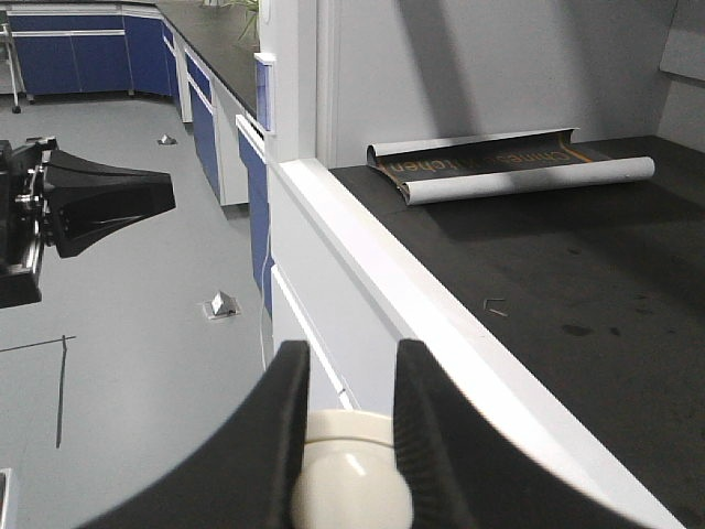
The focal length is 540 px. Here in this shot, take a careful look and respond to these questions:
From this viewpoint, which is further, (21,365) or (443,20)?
(21,365)

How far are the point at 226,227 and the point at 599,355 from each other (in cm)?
242.4

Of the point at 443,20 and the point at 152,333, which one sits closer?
the point at 443,20

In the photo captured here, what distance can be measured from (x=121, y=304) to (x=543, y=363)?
6.336 ft

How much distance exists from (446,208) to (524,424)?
16.41 inches

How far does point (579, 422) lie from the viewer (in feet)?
1.386

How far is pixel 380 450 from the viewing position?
0.105m

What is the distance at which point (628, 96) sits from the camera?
3.537 feet

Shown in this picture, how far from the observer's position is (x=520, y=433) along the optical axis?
385 mm

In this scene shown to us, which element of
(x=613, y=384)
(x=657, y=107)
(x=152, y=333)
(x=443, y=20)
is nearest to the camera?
(x=613, y=384)

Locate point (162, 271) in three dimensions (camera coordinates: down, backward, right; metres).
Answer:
(0.112, -2.335, -0.826)

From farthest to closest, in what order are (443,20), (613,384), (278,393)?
(443,20), (613,384), (278,393)

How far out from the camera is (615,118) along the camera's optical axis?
1.091m

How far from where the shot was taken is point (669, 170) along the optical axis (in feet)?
3.157

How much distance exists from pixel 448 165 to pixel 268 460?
34.42 inches

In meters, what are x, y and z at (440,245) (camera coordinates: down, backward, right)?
(-0.001, -0.669, 0.104)

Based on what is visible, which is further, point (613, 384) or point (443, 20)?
point (443, 20)

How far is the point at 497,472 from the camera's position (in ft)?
0.242

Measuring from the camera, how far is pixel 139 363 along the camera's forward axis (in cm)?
178.9

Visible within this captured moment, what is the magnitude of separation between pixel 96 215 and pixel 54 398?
1.565 meters

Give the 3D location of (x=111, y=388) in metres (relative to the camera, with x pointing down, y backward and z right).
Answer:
(0.438, -1.675, -0.746)

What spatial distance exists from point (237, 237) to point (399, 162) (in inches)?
73.14

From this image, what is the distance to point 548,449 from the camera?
37.2 cm
